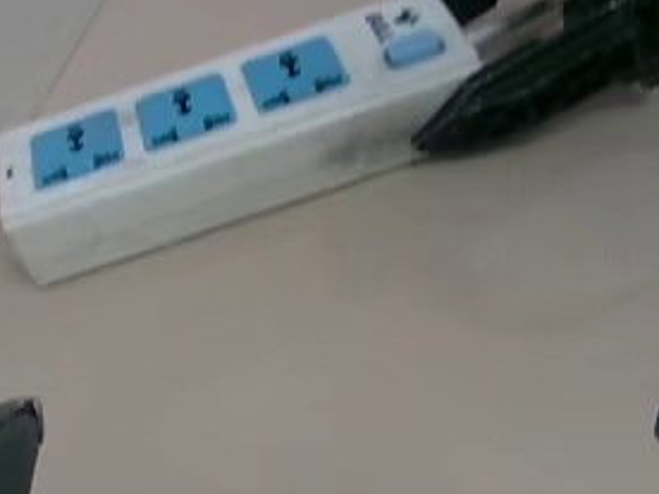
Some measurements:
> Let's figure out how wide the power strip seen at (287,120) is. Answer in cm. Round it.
about 6 centimetres
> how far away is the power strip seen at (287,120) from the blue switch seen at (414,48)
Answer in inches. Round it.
about 2 inches
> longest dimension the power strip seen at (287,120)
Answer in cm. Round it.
about 17 centimetres
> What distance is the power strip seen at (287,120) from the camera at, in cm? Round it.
about 32 centimetres
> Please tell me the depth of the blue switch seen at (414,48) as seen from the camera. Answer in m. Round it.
about 0.32 metres
